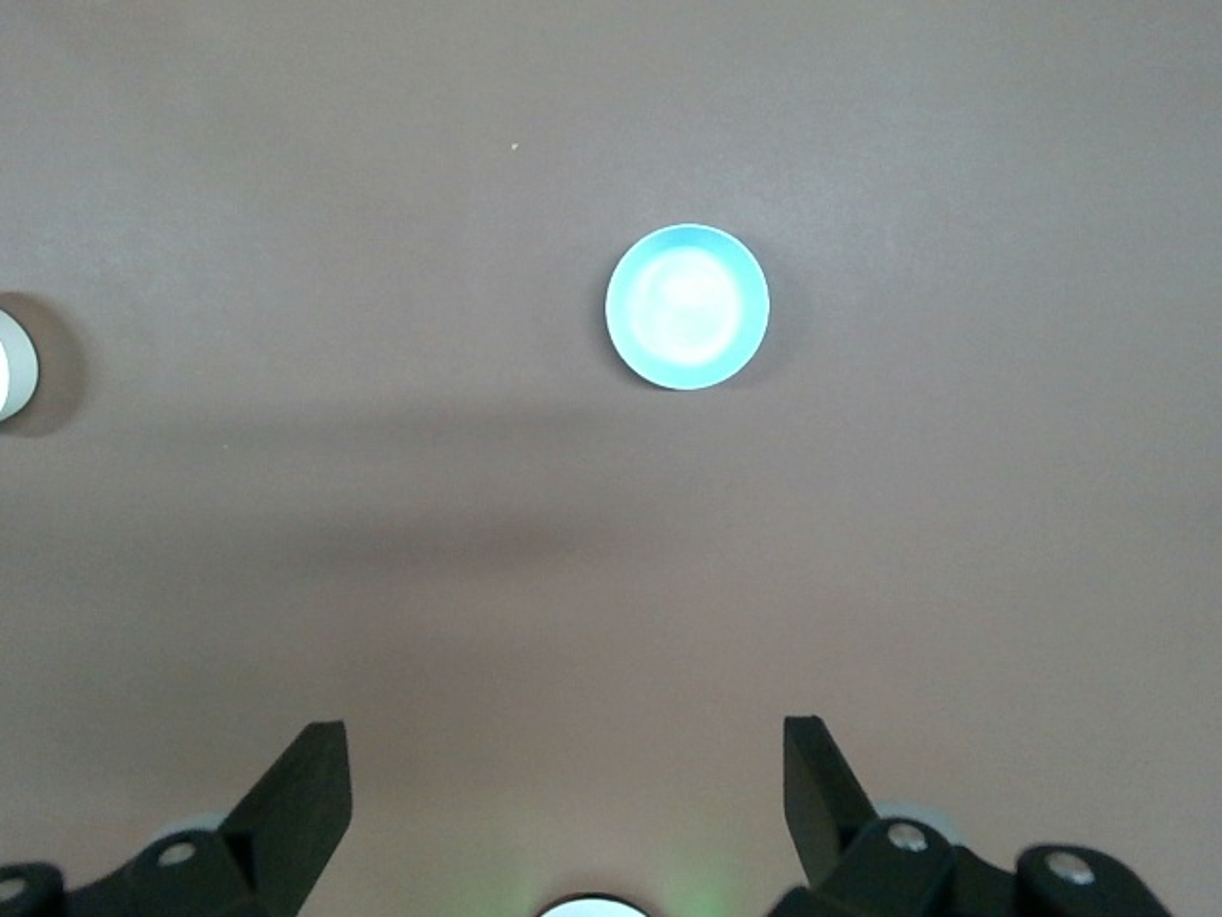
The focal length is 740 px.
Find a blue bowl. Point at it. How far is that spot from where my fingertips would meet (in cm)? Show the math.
Where the fingertips would meet: pixel (567, 730), depth ≈ 16.4 cm
Blue bowl: pixel (688, 304), depth ≈ 57.8 cm
Ahead = object depth - fingertip depth = 57.8 - 16.4 = 41.4 cm
Right of the fingertips ≈ 6.8 cm
Down from the fingertips ≈ -18.2 cm
Distance = sqrt(ahead^2 + right^2 + down^2) = sqrt(41.4^2 + 6.8^2 + (-18.2)^2) = 45.7 cm
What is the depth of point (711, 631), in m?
0.638
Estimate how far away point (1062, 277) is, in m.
0.568
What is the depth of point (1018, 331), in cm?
57.7
